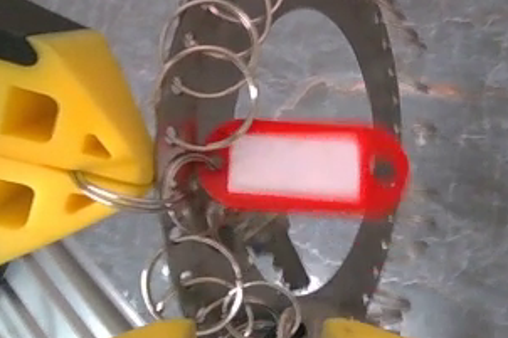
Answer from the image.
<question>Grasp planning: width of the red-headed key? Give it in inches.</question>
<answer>0.8</answer>
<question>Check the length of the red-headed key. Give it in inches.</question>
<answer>1.8</answer>
